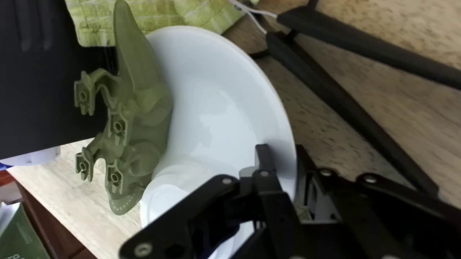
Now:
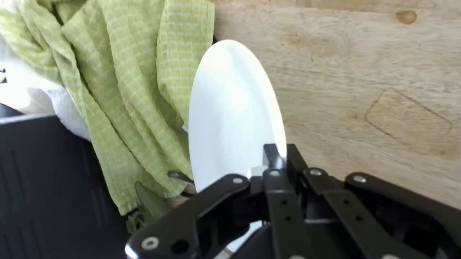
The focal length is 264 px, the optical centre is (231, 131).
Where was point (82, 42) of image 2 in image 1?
out of view
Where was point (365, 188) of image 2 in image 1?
on the gripper
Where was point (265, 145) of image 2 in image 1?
moved
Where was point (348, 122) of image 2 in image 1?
out of view
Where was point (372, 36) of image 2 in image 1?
out of view
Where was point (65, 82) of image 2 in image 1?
out of view
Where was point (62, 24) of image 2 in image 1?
out of view
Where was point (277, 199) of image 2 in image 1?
on the gripper
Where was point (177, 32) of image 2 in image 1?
out of view
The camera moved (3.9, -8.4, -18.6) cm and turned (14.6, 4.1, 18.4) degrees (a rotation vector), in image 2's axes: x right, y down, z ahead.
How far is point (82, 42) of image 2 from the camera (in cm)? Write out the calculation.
In image 1: out of view, so can't triangulate
Estimated depth ≈ 28.0 cm
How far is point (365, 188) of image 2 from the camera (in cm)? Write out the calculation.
In image 1: it moves with the camera, so can't triangulate
Estimated depth ≈ 11.3 cm
